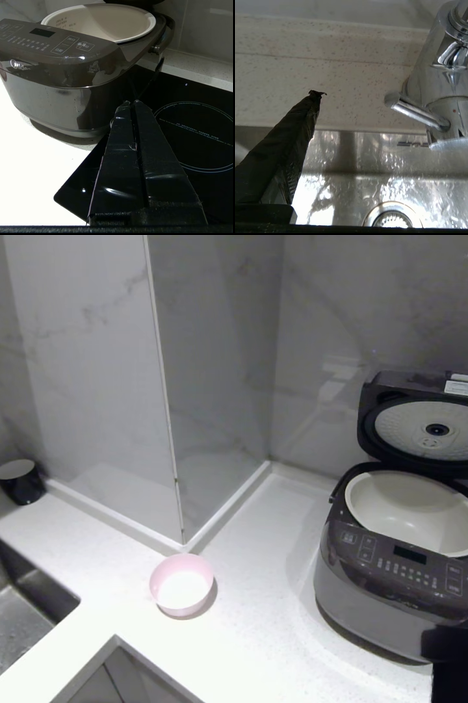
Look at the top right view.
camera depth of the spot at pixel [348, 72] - 27.6 cm
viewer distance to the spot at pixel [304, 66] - 27.7 cm
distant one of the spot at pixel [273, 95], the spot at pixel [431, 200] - The spot at pixel [431, 200]
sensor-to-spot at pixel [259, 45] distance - 27.8 cm
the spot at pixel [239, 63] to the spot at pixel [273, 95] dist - 6.4 cm
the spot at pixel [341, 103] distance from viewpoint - 25.9 cm
